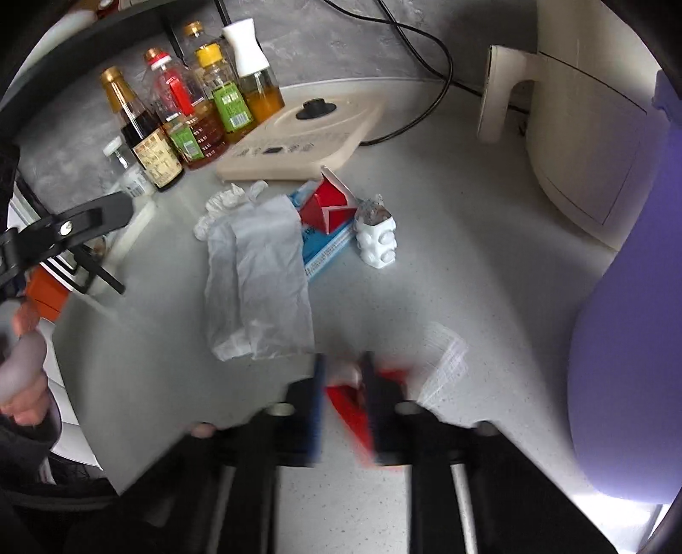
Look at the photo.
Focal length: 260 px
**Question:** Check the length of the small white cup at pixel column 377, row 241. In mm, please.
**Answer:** It's 46mm long.

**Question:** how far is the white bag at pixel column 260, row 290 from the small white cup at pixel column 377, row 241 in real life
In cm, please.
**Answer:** They're about 7.4cm apart.

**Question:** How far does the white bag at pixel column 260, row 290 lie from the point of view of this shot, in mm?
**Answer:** Estimated at 147mm.

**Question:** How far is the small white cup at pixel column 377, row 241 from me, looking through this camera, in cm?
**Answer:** The camera is 15.2cm from the small white cup at pixel column 377, row 241.

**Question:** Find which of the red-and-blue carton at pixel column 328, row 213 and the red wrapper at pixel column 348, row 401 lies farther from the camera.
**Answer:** The red-and-blue carton is the farther one.

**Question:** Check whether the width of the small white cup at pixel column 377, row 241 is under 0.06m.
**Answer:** Yes.

